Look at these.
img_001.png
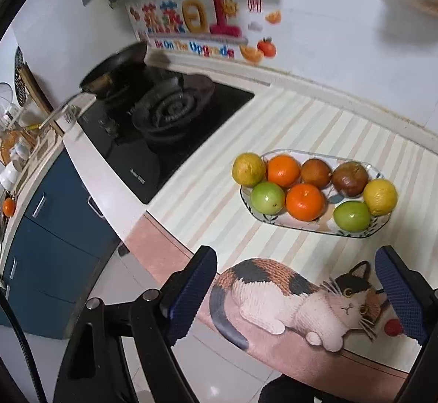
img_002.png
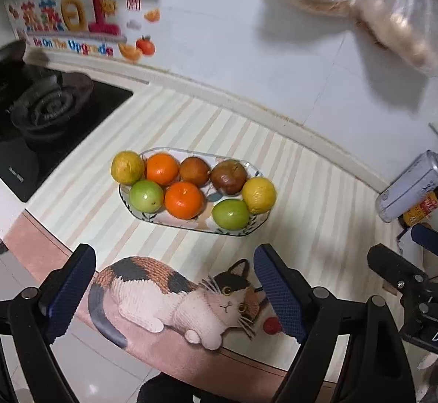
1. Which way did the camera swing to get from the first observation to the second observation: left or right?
Right
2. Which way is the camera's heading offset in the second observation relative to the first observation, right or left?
Right
